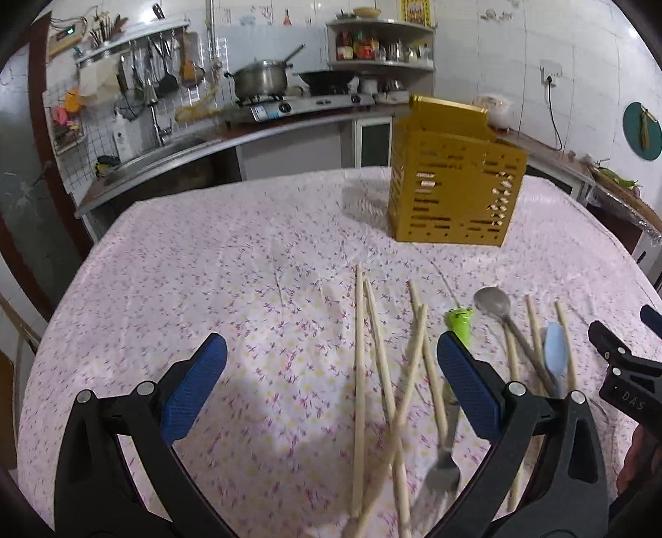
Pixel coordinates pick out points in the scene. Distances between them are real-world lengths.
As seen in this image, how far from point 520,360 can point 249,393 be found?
22.2 centimetres

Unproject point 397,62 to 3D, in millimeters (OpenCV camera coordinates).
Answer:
(429, -1325, 1211)

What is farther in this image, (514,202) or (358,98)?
(358,98)

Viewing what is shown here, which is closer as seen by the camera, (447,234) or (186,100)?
(447,234)

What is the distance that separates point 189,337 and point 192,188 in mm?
824

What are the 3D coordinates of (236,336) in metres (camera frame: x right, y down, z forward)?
(-0.078, 0.056, 0.198)

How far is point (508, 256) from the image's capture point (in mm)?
267

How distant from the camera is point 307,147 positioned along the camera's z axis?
106.2 centimetres

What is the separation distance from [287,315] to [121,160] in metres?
1.27

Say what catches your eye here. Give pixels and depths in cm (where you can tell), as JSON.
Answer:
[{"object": "metal spoon", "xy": [495, 306], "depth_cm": 20.8}, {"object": "light blue plastic spoon", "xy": [555, 348]}, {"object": "corner shelf", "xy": [380, 45], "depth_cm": 123.7}, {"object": "table", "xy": [206, 269], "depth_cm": 25.9}, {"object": "green-handled fork", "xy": [445, 468], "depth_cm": 11.6}, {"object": "yellow perforated utensil holder", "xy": [455, 182], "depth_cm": 23.9}]

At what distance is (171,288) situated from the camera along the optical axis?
237mm

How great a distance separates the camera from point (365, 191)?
38.0 cm

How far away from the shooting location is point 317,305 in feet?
0.73

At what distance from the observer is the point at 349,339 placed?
0.647ft

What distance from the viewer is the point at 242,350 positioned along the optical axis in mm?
188

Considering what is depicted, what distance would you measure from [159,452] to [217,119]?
1.49 metres

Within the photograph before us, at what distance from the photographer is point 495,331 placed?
0.19m
